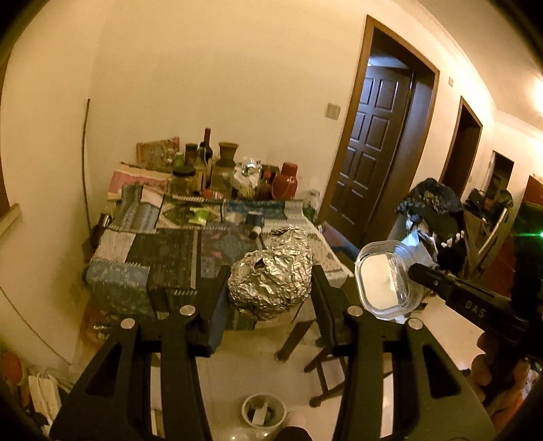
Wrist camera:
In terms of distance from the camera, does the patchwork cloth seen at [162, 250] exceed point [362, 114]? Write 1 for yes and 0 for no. 0
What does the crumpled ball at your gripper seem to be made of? It looks like it's made of metallic foil.
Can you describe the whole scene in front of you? I'm in a pale-walled room with a large surface covered in dark, patchwork-like cloth, and bottles and jars stand along its back. A tall dark door is to the right of it, and a clear, rounded container is near a black mechanical arm at the right. In front of me, a crumpled silvery ball is between the dark jaws of my gripper.
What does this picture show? It shows a black gripper with a crumpled shiny ball in a light-walled room, with a cloth-covered surface, assorted vessels and a dark door behind it.
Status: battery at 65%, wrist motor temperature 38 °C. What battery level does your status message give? 65%
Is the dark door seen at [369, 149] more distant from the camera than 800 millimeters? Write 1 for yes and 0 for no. 1
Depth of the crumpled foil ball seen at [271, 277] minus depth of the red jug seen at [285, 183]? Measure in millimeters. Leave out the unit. -744
